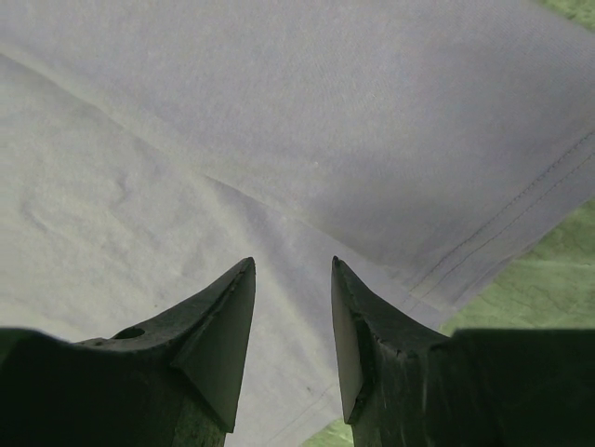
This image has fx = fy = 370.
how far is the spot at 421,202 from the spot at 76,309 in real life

24.8 cm

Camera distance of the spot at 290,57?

I'd estimate 15.1 cm.

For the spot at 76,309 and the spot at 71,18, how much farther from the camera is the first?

I'd say 9.9 cm.

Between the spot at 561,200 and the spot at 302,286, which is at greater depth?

I'd go with the spot at 302,286.

